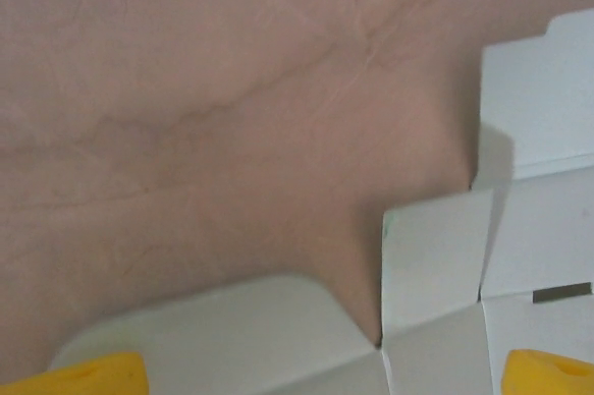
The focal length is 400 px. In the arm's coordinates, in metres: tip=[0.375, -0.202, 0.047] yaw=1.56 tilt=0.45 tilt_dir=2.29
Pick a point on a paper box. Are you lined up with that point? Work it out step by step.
Paper box: at (266, 377)
Spot straight below the gripper: (291, 326)
Offset right in the picture ≈ -0.007 m
Offset up in the picture ≈ -0.015 m
Picture right, in the arm's axes = (cos(yaw), sin(yaw)) = (cos(1.56), sin(1.56)) = (0.011, 1.000)
Picture up, in the arm's axes = (-sin(yaw), cos(yaw)) = (-1.000, 0.011)
Move = offset right × picture right + offset up × picture up = -0.007 × (0.011, 1.000) + (-0.015) × (-1.000, 0.011) = (0.015, -0.007) m
Target = tip + move = (0.375, -0.202) + (0.015, -0.007) = (0.390, -0.209) m
Length of the move = √(0.015² + (-0.007)²) = 0.017 m
Lined up (within 0.02 m)? 0.017 < 0.02, so yes
